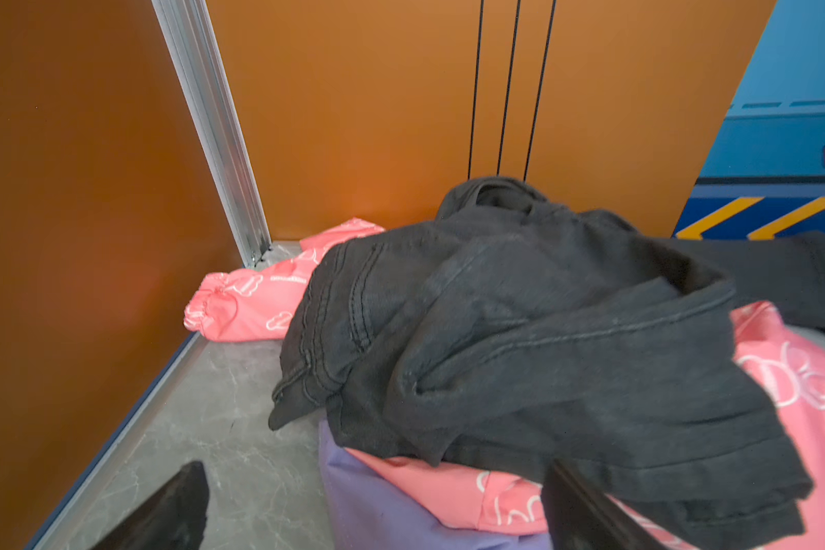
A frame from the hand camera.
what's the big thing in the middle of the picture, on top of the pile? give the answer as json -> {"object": "crumpled dark garment"}
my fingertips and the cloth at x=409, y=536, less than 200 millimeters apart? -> yes
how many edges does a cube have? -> a cube has 12 edges.
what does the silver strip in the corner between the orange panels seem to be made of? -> it looks like it's made of metal, maybe aluminium.
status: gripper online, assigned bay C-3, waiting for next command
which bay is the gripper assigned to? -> it's assigned to bay C-3.
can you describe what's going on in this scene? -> a pile of crumpled clothes or fabric sits on a grey marbled floor, with a black piece on top of pink and purple ones. behind it are orange panels with a silver metal strip in the corner, and a blue surface with yellow stripes shows at the right. two dark, blurry gripper tips poke in at the bottom.
